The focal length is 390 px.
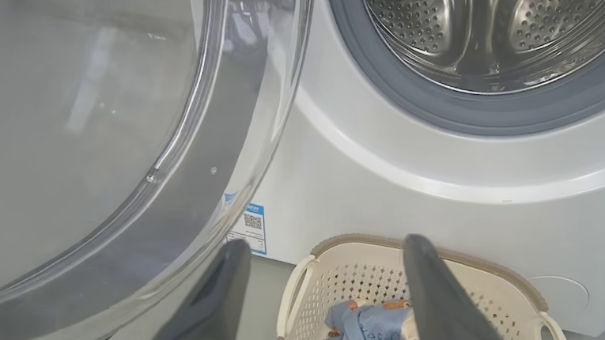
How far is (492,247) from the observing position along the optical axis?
1.507ft

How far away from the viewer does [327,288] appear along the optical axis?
0.515 metres

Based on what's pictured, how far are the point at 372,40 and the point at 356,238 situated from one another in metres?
0.240

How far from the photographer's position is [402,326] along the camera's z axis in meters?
0.441

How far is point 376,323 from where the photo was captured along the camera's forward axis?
0.458 metres

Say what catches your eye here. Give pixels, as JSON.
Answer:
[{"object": "door", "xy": [29, 141]}]

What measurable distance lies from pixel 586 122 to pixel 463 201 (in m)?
0.144

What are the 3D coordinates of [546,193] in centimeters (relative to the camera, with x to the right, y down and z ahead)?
(26.1, 2.6, 39.8)

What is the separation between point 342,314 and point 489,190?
0.241m

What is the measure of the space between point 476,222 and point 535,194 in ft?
0.238

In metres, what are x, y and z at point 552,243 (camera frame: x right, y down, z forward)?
(0.290, 0.087, 0.430)

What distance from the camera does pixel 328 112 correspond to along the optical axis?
425 millimetres

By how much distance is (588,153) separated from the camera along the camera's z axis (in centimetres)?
36.9

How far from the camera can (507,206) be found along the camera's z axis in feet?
1.371

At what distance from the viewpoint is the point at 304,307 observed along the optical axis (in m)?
0.455
